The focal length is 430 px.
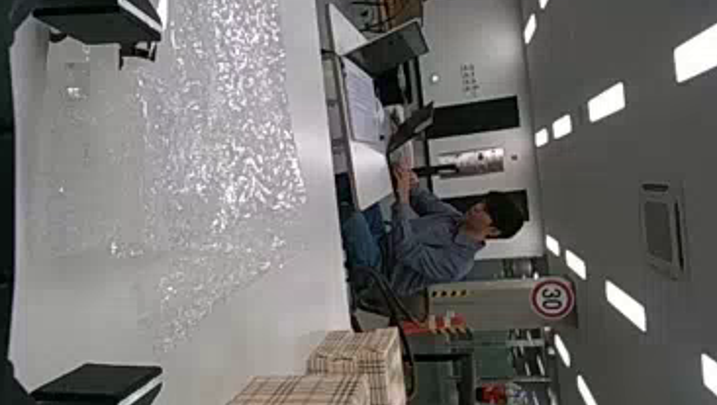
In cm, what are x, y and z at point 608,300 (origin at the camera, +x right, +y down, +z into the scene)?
(334.7, 131.5, 557.6)

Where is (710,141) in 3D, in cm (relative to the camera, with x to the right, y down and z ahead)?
(248.9, -43.1, 291.2)

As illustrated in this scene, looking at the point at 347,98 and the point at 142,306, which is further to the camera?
the point at 347,98

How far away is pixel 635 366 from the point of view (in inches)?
189.12

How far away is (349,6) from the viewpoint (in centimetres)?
431.3

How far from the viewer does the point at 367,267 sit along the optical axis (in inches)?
76.34

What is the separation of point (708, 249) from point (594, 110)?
276.0 centimetres

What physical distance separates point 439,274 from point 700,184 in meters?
2.547

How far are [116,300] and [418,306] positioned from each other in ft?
6.643

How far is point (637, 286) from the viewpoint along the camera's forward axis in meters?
4.508

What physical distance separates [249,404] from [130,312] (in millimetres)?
128

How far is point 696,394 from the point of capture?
349.0cm

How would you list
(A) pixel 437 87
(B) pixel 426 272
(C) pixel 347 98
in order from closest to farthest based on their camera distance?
(C) pixel 347 98 < (B) pixel 426 272 < (A) pixel 437 87

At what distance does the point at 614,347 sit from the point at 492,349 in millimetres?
4940

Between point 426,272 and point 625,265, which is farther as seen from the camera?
point 625,265

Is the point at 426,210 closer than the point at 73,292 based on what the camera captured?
No

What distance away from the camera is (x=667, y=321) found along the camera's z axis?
388.3 cm

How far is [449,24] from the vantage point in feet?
32.216

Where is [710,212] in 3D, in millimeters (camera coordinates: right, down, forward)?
(2560, 71, 2996)

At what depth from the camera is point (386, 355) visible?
1.605 ft

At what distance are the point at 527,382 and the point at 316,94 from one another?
1124.5cm

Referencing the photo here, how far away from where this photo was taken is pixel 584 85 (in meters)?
5.652

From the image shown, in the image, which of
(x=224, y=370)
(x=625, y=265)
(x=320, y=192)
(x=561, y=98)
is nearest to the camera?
(x=224, y=370)
